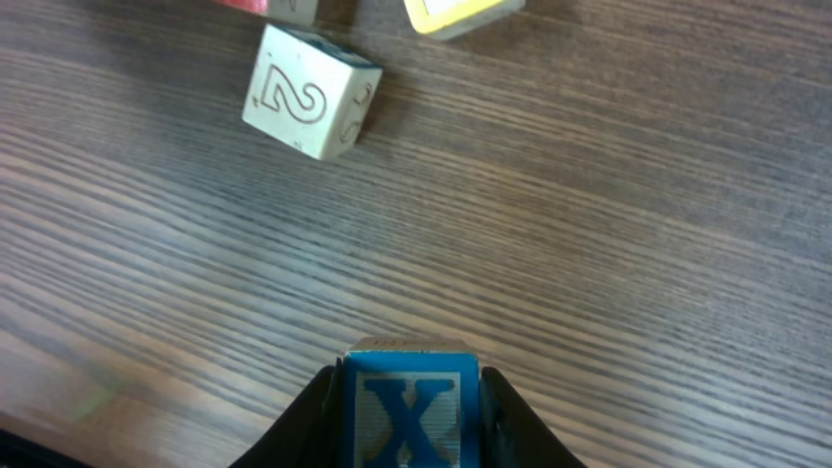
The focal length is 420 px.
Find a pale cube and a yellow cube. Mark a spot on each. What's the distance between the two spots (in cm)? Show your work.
Pale cube: at (313, 85), depth: about 12.2 cm
Yellow cube: at (443, 18), depth: about 10.7 cm
Difference in the image plane: about 3.8 cm
Depth difference = 12.2 - 10.7 = 1.5 cm
Total distance = sqrt(difference in the image plane^2 + depth difference^2) = sqrt(3.8^2 + 1.5^2) = 4.1 cm
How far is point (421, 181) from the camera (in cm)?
15.5
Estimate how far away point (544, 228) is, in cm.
15.1
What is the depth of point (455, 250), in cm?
16.2
